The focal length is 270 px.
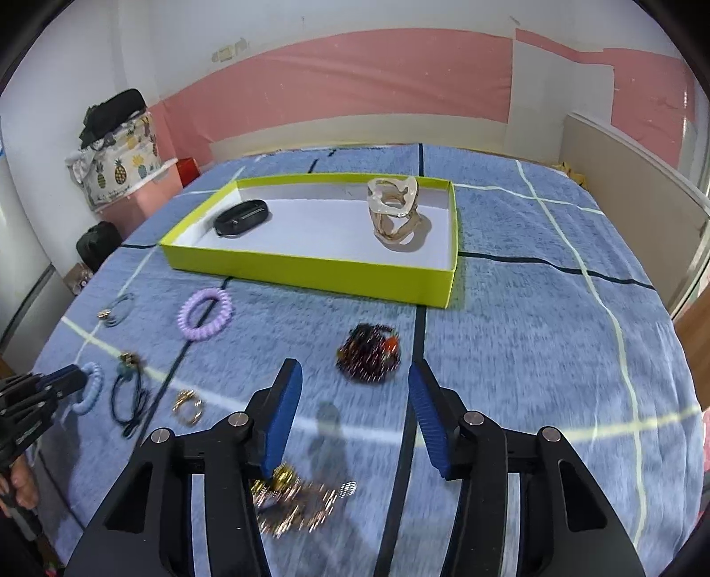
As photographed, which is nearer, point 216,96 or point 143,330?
point 143,330

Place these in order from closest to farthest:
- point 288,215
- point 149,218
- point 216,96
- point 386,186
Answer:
1. point 386,186
2. point 288,215
3. point 149,218
4. point 216,96

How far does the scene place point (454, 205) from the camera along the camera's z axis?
8.52 inches

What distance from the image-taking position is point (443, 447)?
68 millimetres

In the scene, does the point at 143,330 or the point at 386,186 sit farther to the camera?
the point at 386,186

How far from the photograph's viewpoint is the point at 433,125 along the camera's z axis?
1.08 meters

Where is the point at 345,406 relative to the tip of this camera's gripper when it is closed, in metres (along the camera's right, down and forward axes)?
(-0.005, 0.022, 0.011)

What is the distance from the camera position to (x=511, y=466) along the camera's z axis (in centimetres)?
6.0

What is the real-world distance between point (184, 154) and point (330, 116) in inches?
44.33

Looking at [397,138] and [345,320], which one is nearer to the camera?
[345,320]

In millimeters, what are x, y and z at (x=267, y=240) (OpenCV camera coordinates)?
(-85, -58, 258)

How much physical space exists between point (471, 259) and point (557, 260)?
0.315 ft

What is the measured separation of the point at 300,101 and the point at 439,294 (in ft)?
4.72

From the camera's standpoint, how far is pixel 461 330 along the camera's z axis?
167 mm

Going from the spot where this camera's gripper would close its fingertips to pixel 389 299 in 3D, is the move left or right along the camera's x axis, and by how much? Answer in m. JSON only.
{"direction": "right", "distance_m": 0.024}

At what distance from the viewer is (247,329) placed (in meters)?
0.18

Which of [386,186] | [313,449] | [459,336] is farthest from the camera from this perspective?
[386,186]

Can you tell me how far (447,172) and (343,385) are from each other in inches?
13.05

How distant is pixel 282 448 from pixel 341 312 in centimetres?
11.7

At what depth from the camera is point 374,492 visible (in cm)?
10.6

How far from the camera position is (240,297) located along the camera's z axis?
0.21 meters

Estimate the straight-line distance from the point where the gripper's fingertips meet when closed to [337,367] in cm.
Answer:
3.1

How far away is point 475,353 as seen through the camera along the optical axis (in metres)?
0.15

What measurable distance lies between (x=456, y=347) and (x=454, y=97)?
1.31 meters

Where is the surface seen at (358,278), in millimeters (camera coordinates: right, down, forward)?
(3, -13, 182)

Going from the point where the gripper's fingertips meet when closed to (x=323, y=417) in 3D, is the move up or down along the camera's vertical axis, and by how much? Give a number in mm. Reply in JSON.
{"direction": "down", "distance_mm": 28}

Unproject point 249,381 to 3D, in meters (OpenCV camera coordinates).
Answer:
(-0.064, 0.051, 0.155)
